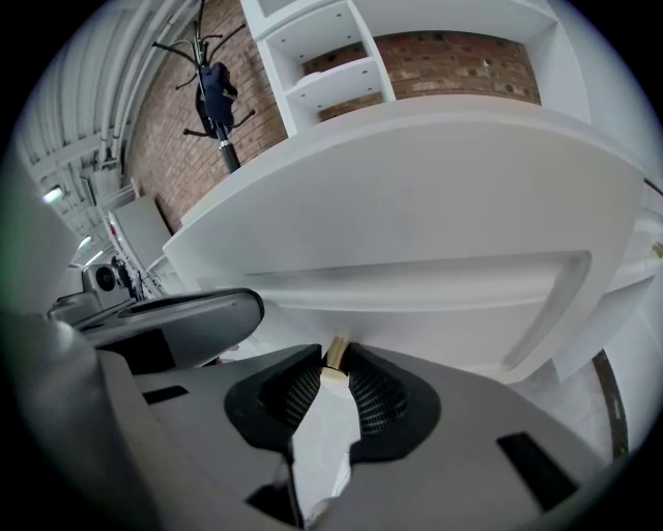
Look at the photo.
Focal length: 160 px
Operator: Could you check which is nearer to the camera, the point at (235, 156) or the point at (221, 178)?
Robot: the point at (235, 156)
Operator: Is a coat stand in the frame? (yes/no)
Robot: yes
